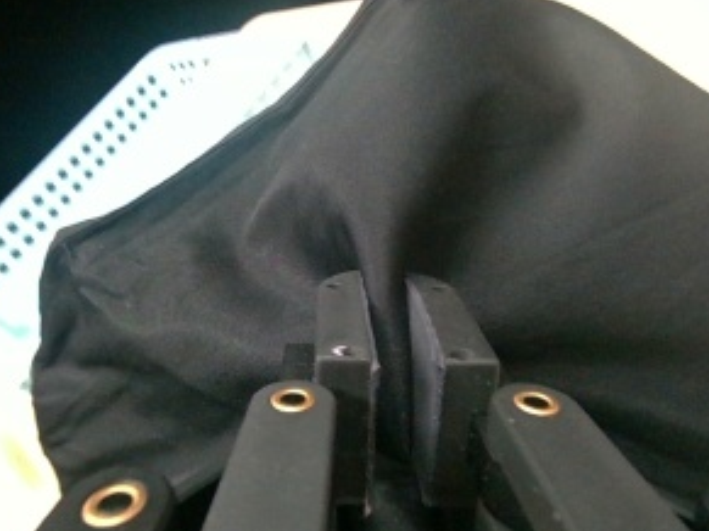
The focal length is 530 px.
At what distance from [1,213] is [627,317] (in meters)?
0.45

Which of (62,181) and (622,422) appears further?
(62,181)

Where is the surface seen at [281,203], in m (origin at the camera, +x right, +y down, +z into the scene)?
(-0.023, -0.020, 0.167)

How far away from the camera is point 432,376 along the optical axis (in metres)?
0.08

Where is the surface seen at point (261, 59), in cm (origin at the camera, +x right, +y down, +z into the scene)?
(-7.4, -16.3, 41.7)

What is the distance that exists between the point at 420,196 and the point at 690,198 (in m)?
0.07

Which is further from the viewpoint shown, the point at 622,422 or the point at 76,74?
the point at 76,74

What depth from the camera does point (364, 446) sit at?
0.256ft

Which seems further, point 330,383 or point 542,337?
point 542,337

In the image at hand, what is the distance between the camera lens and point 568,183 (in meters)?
0.15

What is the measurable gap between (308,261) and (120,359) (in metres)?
0.07

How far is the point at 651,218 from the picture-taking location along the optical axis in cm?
14.2

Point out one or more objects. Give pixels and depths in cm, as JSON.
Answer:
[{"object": "black cloth", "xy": [544, 213], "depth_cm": 15.0}, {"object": "fabric", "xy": [388, 317], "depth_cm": 10.9}]

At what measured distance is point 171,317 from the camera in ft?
0.54

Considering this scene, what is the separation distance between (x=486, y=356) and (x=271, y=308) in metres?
0.09

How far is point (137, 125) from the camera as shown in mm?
480

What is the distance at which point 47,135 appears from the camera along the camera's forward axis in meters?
1.02

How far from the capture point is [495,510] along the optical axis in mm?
69
